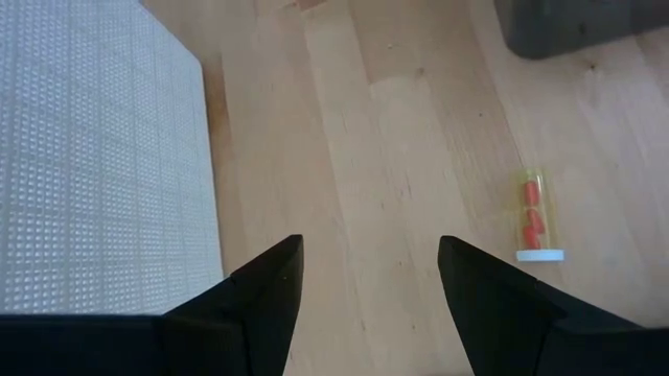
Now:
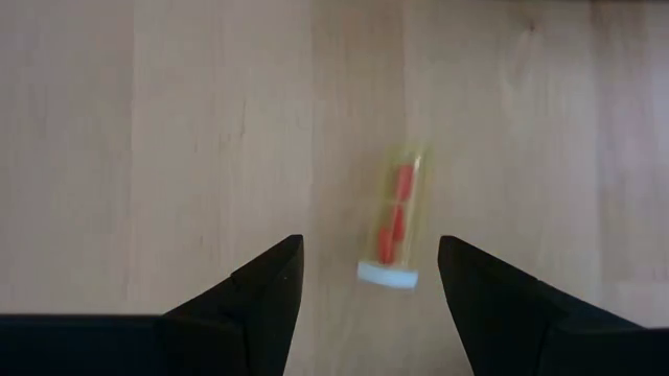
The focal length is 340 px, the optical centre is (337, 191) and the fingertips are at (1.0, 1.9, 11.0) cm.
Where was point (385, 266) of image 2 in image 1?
[535, 250]
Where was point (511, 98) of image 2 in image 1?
[594, 121]
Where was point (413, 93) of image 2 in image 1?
[518, 133]
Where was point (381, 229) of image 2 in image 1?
[524, 228]
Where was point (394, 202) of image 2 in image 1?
[528, 208]
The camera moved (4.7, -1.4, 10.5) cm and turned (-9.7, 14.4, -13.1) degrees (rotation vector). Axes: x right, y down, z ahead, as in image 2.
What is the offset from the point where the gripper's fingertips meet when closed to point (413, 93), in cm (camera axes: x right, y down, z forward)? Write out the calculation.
In image 1: (518, 133)
Lens distortion: small, but the point shifts too little to triangulate reliably
Estimated depth ~ 18.5 cm
Right of the camera = (x - centre x) * depth / focal length = (413 - 337) * 18.5 / 340 = 4.1 cm
Down from the camera = (y - centre y) * depth / focal length = (93 - 191) * 18.5 / 340 = -5.3 cm
From the fingertips = (right, down, depth) - fingertips = (4.1, -5.3, 18.5) - (1.0, 1.9, 11.0) = (3.1, -7.2, 7.5) cm
Would the fingertips close on that exact spot? no
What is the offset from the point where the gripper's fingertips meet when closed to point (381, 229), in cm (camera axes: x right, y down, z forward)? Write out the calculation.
In image 1: (524, 228)
Lens distortion: small, but the point shifts too little to triangulate reliably
Estimated depth ~ 18.3 cm
Right of the camera = (x - centre x) * depth / focal length = (381 - 337) * 18.3 / 340 = 2.4 cm
Down from the camera = (y - centre y) * depth / focal length = (229 - 191) * 18.3 / 340 = 2.0 cm
From the fingertips = (right, down, depth) - fingertips = (2.4, 2.0, 18.3) - (1.0, 1.9, 11.0) = (1.4, 0.1, 7.3) cm
Would the fingertips close on that exact spot? no
